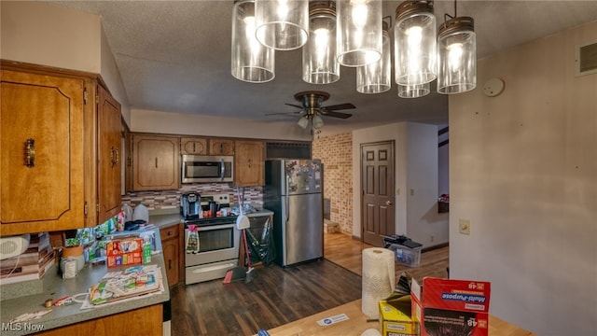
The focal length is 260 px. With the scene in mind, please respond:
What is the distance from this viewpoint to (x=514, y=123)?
5.91 feet

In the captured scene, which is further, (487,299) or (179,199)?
(179,199)

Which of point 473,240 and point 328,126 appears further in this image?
point 328,126

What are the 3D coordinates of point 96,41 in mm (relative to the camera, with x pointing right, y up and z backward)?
(-1085, 679, -1411)

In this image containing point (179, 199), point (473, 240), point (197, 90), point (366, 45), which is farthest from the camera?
point (179, 199)

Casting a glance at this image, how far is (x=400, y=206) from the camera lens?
15.2 feet

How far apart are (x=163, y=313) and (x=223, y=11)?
1.77 metres

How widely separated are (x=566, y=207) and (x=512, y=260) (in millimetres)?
482

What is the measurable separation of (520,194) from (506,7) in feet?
3.85

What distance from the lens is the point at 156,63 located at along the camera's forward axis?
2.03 meters

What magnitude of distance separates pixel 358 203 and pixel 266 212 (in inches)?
86.3

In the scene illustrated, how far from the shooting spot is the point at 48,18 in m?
1.31

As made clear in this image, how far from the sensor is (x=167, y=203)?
3.96 meters

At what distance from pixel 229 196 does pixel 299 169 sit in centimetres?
127

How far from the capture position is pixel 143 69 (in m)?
2.14

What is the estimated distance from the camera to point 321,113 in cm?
282

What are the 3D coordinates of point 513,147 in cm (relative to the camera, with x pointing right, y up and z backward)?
(148, 14, -180)

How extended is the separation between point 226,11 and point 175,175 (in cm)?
295

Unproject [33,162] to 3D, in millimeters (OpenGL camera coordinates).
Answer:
(-1337, 26, -1323)

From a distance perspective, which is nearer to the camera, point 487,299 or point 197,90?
point 487,299

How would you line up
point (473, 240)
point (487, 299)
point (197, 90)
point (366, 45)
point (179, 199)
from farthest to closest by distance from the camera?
point (179, 199), point (197, 90), point (473, 240), point (487, 299), point (366, 45)

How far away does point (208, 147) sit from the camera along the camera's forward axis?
4027 millimetres

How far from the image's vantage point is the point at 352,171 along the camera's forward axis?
18.9 ft
